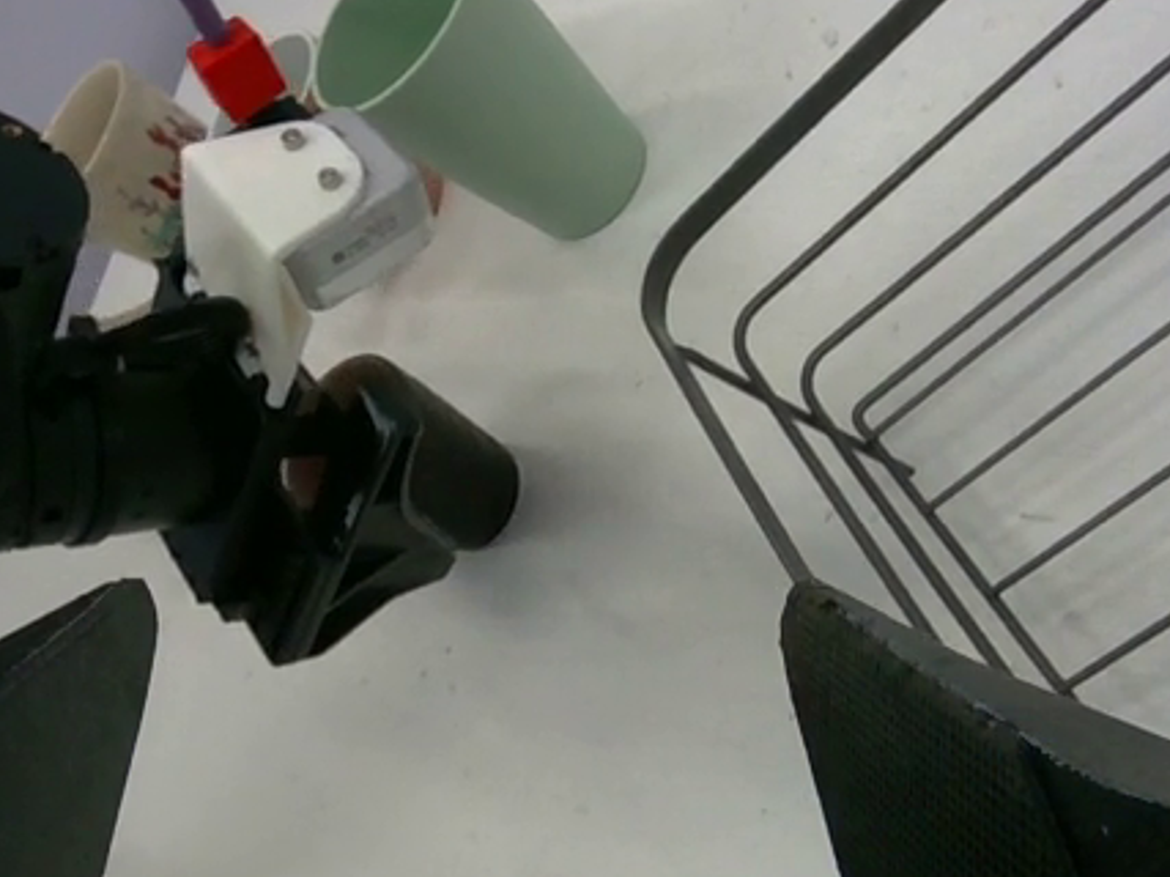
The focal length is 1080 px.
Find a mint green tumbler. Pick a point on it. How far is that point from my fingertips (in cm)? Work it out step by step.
Where the fingertips would meet: pixel (461, 582), depth ≈ 14.9 cm
Mint green tumbler: pixel (439, 50), depth ≈ 37.2 cm
Forward = object depth - fingertip depth = 37.2 - 14.9 = 22.3 cm
Right of the fingertips ≈ -1.0 cm
Down from the fingertips ≈ -15.7 cm
Distance = sqrt(forward^2 + right^2 + down^2) = sqrt(22.3^2 + (-1.0)^2 + (-15.7)^2) = 27.3 cm
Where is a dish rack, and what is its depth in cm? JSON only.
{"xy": [1031, 368], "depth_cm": 32.2}
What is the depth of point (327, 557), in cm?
31.2
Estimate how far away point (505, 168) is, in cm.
42.6
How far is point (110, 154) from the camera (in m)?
0.539
